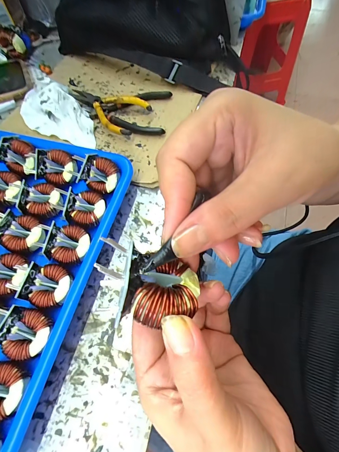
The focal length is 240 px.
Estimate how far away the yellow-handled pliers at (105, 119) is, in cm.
35.0
